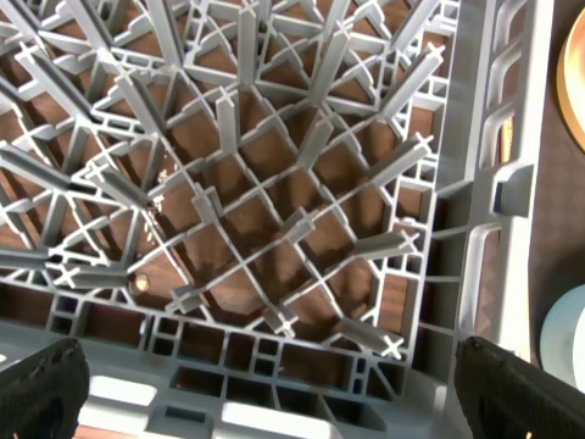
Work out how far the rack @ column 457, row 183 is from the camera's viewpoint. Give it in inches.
About 10.7 in.
